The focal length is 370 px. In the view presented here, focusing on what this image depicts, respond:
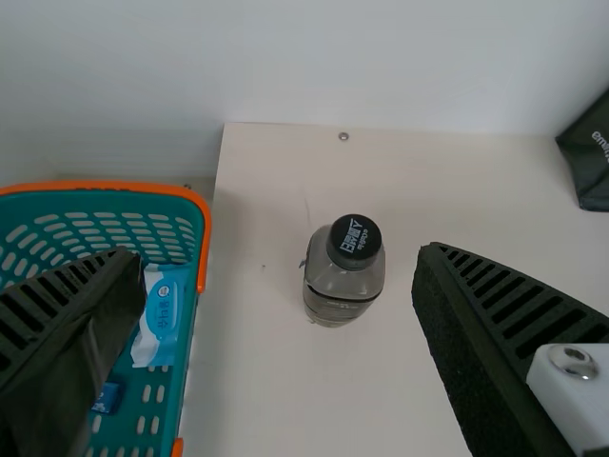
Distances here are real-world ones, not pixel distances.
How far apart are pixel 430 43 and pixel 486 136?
19.3 centimetres

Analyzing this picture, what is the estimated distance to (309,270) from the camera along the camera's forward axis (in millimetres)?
301

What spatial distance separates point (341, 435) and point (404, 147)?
37.1 centimetres

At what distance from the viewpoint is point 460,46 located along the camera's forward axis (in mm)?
418

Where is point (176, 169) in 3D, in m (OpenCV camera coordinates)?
(-0.214, -0.088, 0.621)

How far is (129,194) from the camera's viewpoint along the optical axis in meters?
0.429

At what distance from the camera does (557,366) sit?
0.062 metres

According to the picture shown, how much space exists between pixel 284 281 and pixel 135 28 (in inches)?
12.78

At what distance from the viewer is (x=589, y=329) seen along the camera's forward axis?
2.85 inches

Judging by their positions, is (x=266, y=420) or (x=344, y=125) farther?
(x=344, y=125)

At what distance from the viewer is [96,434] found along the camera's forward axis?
46.5 cm

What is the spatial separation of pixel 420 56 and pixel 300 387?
0.391 metres

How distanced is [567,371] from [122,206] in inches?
18.44

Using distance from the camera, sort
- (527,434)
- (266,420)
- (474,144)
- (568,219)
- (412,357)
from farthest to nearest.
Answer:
(474,144), (568,219), (412,357), (266,420), (527,434)

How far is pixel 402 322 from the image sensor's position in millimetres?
411

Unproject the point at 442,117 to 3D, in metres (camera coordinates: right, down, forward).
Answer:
(0.194, -0.147, 0.517)

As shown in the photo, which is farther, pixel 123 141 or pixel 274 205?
pixel 123 141

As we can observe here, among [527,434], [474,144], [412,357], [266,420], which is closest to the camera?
[527,434]

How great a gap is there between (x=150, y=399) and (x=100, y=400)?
0.197 feet

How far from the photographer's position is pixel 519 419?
61mm

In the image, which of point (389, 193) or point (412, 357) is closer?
point (412, 357)

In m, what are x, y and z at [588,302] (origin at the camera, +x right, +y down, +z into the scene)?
(0.334, 0.094, 0.431)

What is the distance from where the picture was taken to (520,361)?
70 mm
